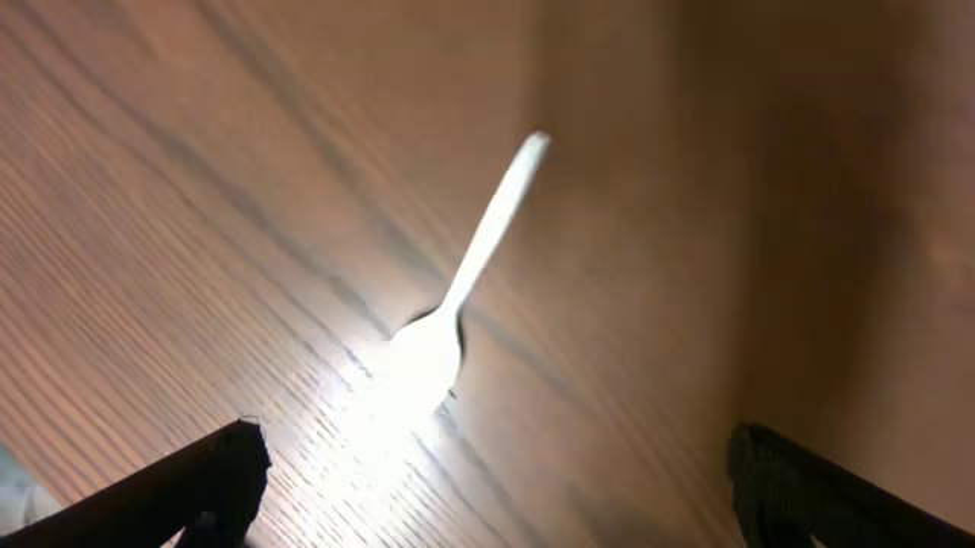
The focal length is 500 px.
Measured against the claw, the spoon at pixel (x=424, y=344) lies left.
The gripper's remaining advance to be level with the spoon at pixel (x=424, y=344) is 15 cm.
